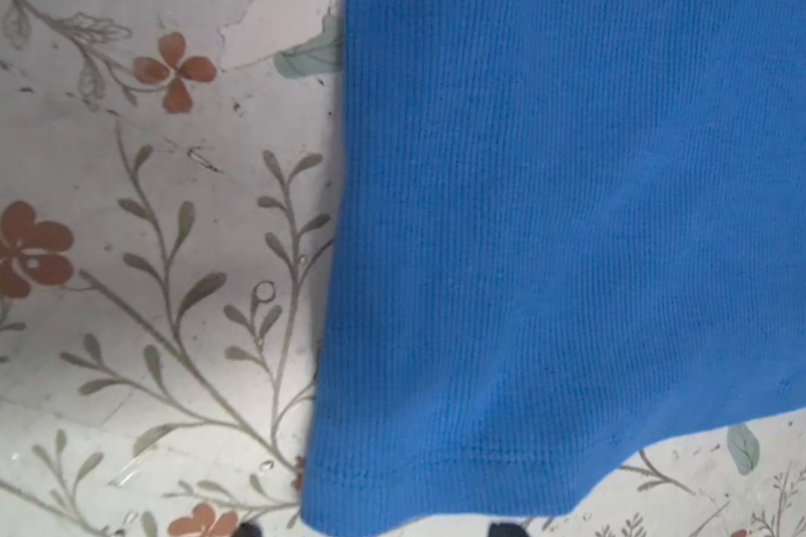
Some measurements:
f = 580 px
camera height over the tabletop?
0.133 metres
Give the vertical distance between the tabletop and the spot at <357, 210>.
0.000 metres
